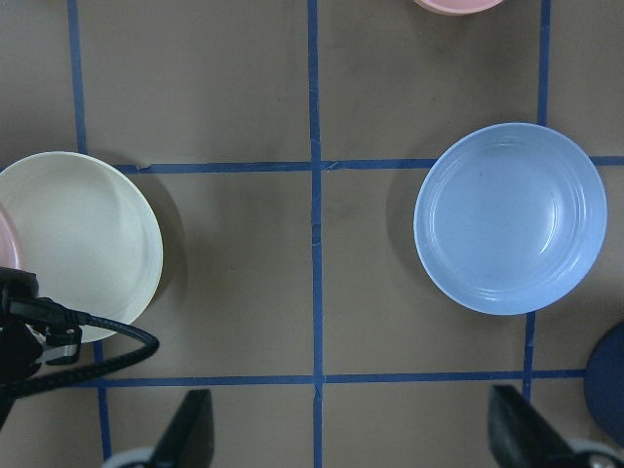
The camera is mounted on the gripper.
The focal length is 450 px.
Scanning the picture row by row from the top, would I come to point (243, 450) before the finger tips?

no

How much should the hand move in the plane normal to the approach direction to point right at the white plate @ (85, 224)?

left by 259 mm and up by 31 mm

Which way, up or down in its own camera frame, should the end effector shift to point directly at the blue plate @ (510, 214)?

up

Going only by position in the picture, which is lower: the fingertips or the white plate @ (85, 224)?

the fingertips

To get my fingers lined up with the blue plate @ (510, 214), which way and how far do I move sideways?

right by 199 mm

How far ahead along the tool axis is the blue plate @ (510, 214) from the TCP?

336 mm

